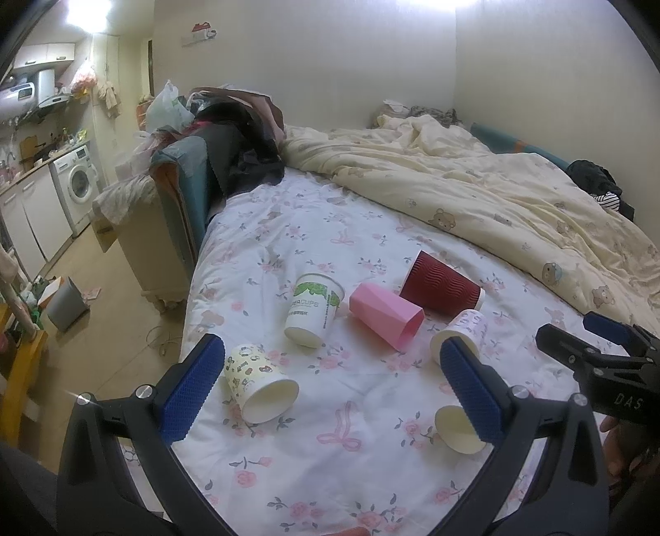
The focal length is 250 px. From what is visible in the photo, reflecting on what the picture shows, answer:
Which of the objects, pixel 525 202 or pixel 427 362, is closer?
pixel 427 362

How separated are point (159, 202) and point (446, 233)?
753mm

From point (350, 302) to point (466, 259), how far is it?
0.908ft

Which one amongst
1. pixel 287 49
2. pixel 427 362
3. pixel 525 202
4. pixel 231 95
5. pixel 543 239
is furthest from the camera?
pixel 287 49

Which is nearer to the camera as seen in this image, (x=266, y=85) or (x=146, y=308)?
(x=146, y=308)

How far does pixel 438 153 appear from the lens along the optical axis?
961 millimetres

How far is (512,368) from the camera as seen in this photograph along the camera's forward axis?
0.28 meters

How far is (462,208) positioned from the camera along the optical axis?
1.713ft

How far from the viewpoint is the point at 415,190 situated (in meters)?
0.59

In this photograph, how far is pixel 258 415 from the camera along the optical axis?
0.743 feet

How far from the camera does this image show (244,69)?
1091mm

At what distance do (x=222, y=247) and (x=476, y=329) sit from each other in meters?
0.45

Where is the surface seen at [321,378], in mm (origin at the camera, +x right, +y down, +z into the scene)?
(-12, 136, 283)

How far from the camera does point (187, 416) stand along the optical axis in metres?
0.07

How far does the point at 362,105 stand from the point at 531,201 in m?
1.18

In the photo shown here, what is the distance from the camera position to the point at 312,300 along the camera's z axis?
1.027 ft

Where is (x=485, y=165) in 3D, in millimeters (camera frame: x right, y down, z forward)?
(595, -384, 803)

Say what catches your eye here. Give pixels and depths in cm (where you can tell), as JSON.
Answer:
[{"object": "washing machine", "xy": [80, 187]}, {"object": "green-print white cup", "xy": [314, 309], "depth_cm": 30.6}, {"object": "small pink-print cup", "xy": [464, 330]}, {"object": "yellow patterned cup", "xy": [258, 385], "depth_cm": 20.8}, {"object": "floral bedsheet", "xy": [363, 461], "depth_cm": 20.3}, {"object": "grey bin", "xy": [66, 305]}]
